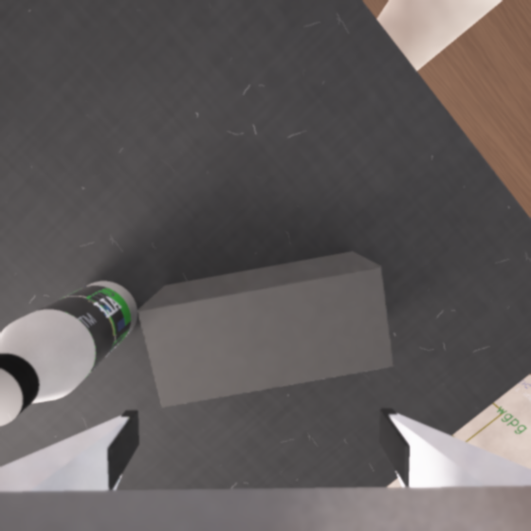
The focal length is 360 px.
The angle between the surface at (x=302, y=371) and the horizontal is 0°.
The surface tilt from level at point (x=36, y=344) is 65°.
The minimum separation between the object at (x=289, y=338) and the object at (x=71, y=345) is 2.6 cm.
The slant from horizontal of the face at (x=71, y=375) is 65°.
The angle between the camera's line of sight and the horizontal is 80°.
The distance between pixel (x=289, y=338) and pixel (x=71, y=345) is 12.2 cm.
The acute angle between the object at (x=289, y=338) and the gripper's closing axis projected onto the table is 10°.
